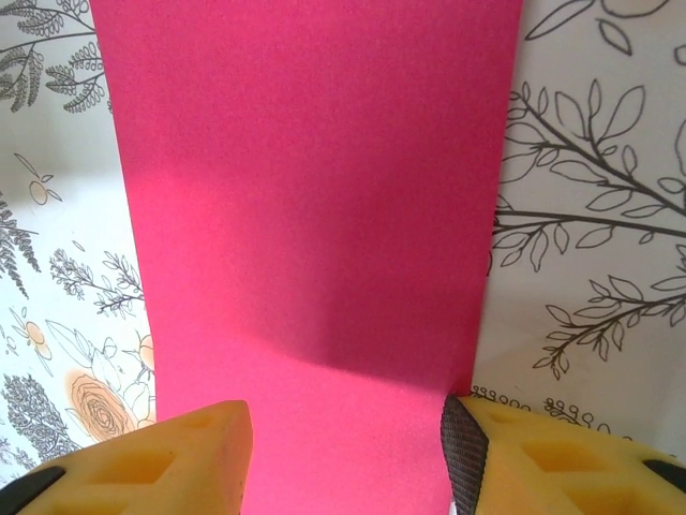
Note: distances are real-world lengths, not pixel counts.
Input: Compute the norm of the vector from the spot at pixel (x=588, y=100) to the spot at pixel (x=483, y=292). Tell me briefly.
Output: Around 37 millimeters, point to point.
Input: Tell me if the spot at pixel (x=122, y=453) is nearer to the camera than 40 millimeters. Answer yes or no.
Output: no
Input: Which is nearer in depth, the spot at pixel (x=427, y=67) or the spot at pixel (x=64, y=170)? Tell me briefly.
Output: The spot at pixel (x=427, y=67), I think.
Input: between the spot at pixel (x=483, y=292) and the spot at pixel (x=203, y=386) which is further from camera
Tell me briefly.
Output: The more distant is the spot at pixel (x=203, y=386).
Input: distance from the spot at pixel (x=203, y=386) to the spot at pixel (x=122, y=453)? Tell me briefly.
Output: I'd say 62 millimeters.
